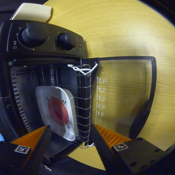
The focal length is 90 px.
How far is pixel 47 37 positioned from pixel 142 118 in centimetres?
22.3

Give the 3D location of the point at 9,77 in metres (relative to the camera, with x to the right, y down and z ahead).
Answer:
(-0.088, -0.015, 0.074)

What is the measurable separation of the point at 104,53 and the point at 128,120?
0.624ft

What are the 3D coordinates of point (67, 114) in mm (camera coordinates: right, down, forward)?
(-39, 64, 175)

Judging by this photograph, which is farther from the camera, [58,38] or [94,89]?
[94,89]

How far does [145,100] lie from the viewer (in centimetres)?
16.7

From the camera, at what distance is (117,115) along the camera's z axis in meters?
0.207

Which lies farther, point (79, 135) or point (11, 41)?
point (79, 135)

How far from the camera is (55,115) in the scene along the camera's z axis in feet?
0.685

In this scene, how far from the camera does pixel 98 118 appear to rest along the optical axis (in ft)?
0.787

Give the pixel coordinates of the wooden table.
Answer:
(125,28)

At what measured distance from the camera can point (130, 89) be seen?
181 millimetres

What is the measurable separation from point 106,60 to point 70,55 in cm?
6.7

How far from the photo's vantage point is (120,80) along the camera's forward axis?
0.188 metres

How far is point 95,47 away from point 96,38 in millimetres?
31

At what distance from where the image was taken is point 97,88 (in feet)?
0.729

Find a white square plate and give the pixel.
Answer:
[46, 97]

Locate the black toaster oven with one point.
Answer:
(40, 46)

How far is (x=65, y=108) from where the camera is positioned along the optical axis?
174mm

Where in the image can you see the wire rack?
[84,97]

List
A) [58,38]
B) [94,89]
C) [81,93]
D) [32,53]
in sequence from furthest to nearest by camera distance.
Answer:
1. [94,89]
2. [81,93]
3. [58,38]
4. [32,53]
